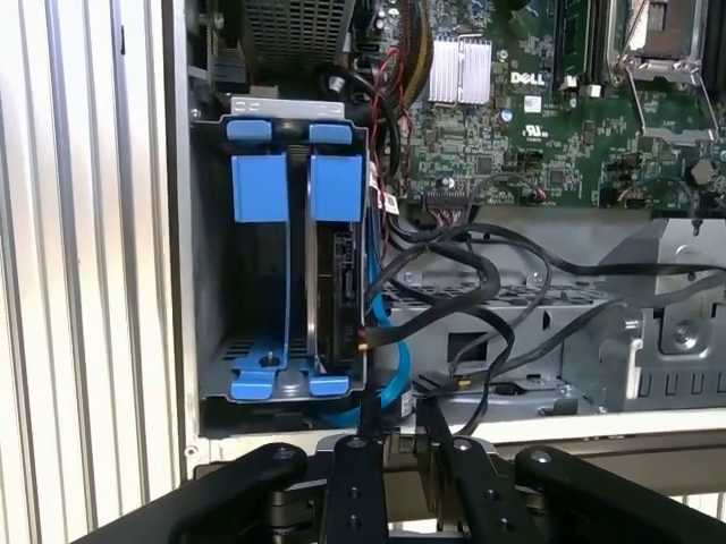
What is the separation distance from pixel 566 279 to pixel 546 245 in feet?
0.105

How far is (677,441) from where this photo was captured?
20.6 centimetres

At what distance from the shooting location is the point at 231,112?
0.566 feet

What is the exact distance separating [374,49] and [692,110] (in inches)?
10.05

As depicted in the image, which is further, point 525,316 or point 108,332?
point 108,332

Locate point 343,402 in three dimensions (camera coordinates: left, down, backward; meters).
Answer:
(0.008, 0.054, -0.194)

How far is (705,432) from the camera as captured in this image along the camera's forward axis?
20.7 cm

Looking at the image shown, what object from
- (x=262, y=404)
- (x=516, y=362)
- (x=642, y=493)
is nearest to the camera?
(x=642, y=493)

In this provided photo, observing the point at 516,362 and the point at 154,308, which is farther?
the point at 154,308

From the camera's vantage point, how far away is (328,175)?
0.179m

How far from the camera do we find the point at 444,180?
315mm

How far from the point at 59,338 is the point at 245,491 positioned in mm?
292

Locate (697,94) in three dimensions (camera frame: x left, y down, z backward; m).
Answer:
(-0.261, -0.143, -0.345)

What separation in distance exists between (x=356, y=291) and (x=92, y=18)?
277 millimetres

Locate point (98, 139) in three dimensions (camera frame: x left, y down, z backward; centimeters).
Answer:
(18.4, -9.6, -30.9)

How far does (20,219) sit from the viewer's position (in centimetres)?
30.4

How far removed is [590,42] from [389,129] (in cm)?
18.2

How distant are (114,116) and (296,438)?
26.5 cm

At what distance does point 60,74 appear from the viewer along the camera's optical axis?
0.982ft

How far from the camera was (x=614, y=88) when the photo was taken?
0.336 meters

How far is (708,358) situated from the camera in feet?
0.927

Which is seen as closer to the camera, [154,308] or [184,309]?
[184,309]

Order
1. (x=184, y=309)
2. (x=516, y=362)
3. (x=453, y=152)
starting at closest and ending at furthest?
(x=184, y=309) < (x=516, y=362) < (x=453, y=152)
